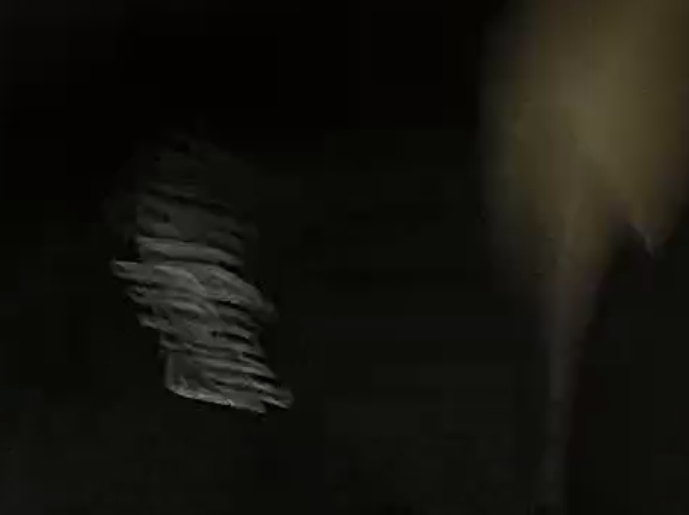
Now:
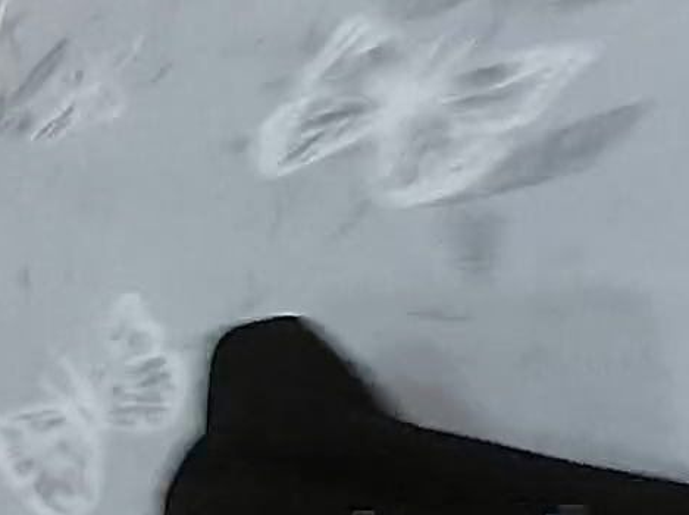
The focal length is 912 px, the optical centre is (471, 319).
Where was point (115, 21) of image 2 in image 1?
out of view
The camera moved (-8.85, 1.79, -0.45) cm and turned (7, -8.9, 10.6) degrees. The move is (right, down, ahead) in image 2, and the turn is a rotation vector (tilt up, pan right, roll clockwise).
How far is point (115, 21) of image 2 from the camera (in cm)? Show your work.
In image 1: out of view, so can't triangulate
Depth ≈ 42.0 cm
